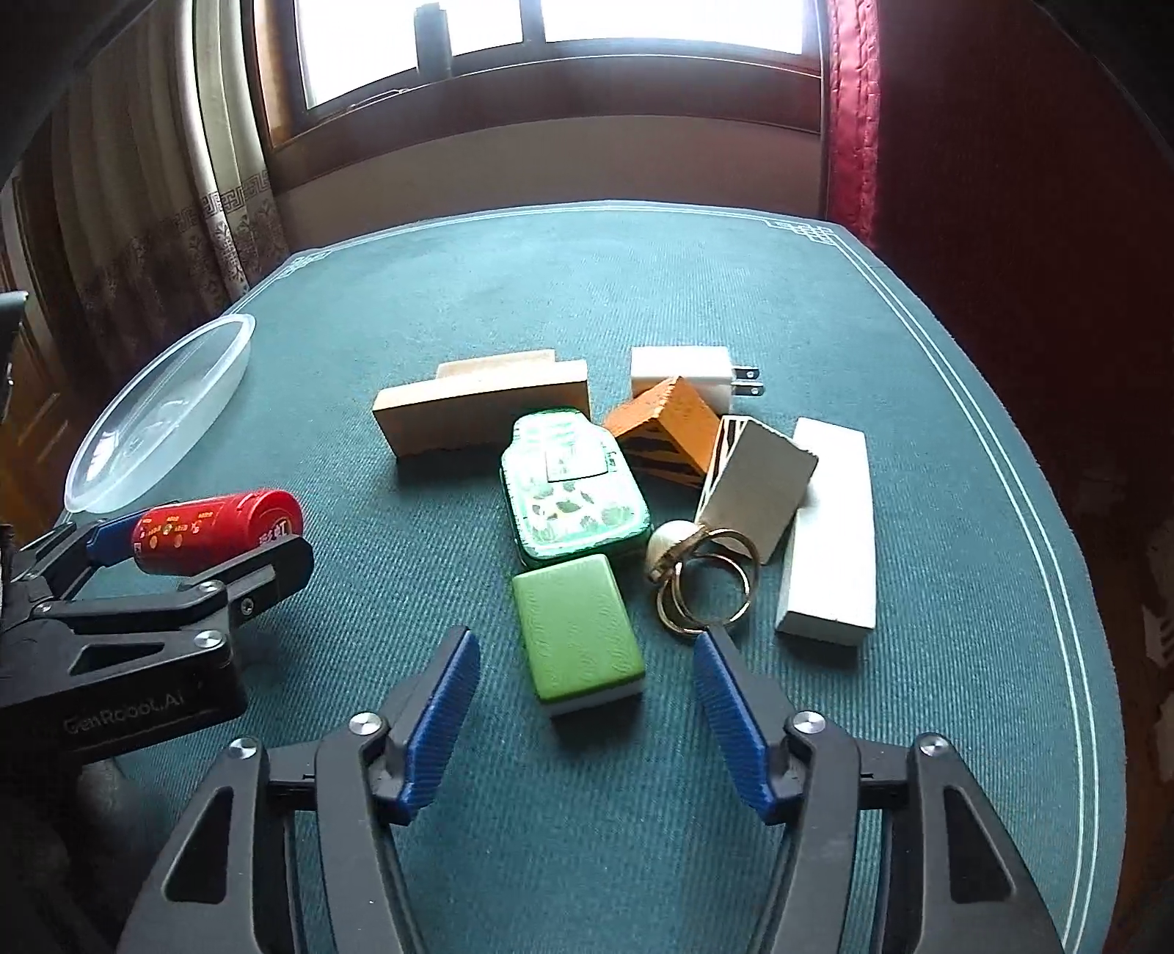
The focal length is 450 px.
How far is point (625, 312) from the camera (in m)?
0.256
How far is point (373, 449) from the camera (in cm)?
19.5
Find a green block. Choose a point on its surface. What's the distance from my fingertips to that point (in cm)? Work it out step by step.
Where the fingertips would meet: pixel (593, 640), depth ~ 12.9 cm
Green block: pixel (577, 635), depth ~ 11.6 cm
Ahead = object depth - fingertip depth = 11.6 - 12.9 = -1.3 cm
Right of the fingertips ~ -0.4 cm
Down from the fingertips ~ -0.5 cm
Straight-line distance = sqrt(ahead**2 + right**2 + down**2) = sqrt((-1.3)**2 + (-0.4)**2 + (-0.5)**2) = 1.4 cm
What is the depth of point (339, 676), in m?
0.129
